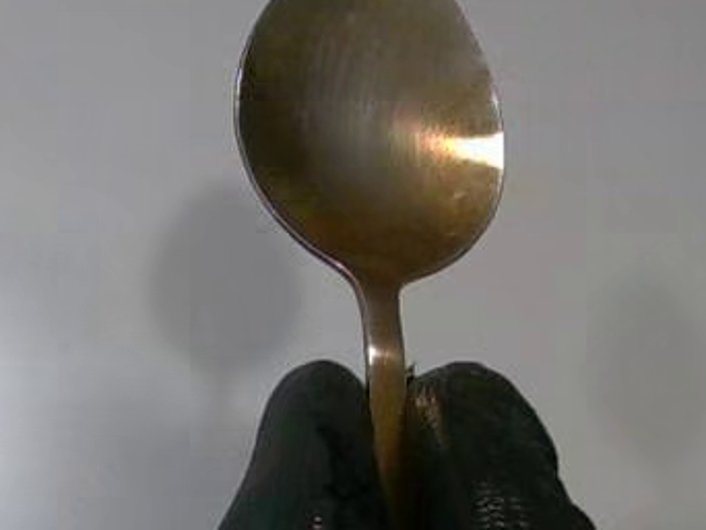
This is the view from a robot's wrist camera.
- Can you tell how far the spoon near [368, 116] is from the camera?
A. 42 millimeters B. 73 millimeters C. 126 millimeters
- C
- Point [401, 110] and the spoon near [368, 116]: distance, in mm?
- 5 millimeters
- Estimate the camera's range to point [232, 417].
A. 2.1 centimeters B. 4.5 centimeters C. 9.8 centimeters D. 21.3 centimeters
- D
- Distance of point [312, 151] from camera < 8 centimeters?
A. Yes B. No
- B
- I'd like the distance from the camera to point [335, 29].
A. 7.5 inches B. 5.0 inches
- B
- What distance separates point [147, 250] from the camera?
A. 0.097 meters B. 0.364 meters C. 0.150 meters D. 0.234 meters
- D
